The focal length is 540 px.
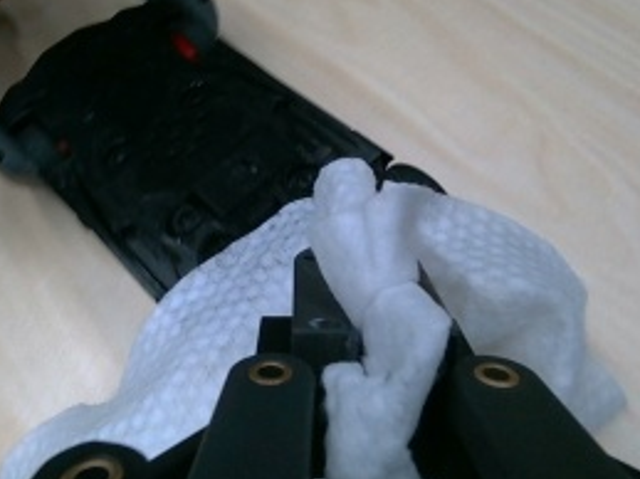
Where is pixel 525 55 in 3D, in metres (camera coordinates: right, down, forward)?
(0.074, -0.067, 0.199)

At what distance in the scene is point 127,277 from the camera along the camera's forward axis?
161mm

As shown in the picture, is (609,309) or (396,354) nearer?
(396,354)

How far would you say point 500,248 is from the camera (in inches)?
3.59

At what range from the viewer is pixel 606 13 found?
0.680 feet

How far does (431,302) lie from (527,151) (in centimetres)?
11.8

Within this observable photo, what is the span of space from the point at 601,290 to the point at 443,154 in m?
0.06

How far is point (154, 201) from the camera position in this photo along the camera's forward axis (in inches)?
6.08

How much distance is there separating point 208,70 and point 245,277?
97 millimetres

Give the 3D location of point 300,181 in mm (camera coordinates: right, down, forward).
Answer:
(-6, -17, 156)

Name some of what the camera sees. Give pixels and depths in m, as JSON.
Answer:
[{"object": "bunched white wipe", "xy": [502, 272], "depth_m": 0.089}]

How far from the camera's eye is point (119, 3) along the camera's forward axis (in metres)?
0.24

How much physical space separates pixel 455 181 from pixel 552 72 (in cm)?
6.1

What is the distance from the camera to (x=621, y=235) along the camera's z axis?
0.16 meters

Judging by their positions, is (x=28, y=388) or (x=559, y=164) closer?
(x=28, y=388)

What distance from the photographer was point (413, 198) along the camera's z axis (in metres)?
0.09

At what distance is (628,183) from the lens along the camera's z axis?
0.545 feet

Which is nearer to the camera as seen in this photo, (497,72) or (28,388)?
(28,388)
